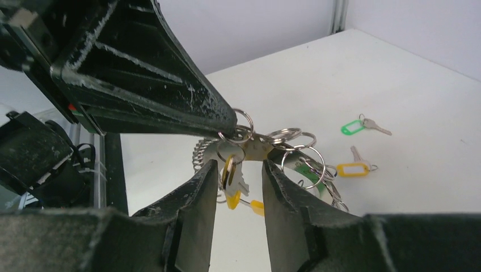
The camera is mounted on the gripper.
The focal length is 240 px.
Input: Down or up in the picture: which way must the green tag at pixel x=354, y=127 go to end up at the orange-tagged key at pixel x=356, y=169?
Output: down
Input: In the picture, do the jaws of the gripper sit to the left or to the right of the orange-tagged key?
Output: left
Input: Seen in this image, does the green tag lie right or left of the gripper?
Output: right
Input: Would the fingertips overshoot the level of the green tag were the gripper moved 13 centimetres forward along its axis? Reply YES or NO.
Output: NO
